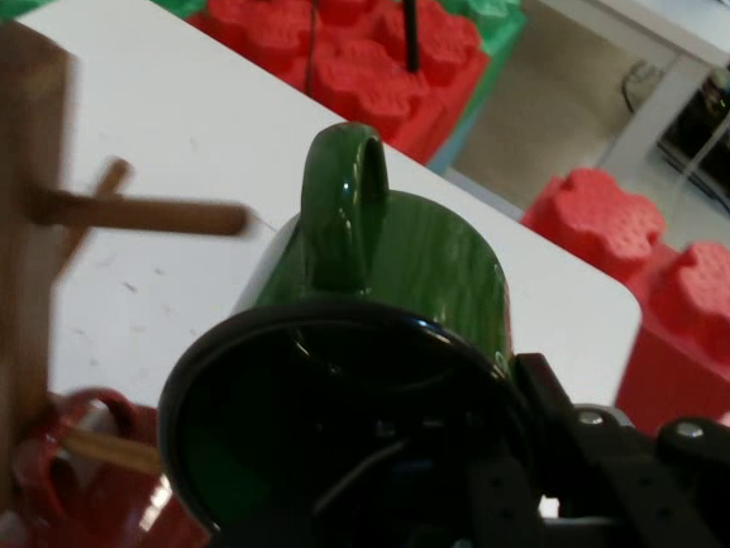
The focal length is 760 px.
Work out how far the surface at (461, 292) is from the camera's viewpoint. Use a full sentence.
From the lens, the surface at (461, 292) is about 159 mm away.
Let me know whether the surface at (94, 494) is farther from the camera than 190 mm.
Yes.
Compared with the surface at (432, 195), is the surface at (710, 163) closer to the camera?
No.
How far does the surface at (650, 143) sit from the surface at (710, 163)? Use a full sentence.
The surface at (710, 163) and the surface at (650, 143) sit about 1242 mm from each other.
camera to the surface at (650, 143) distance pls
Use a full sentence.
The depth of the surface at (650, 143) is 1269 mm.
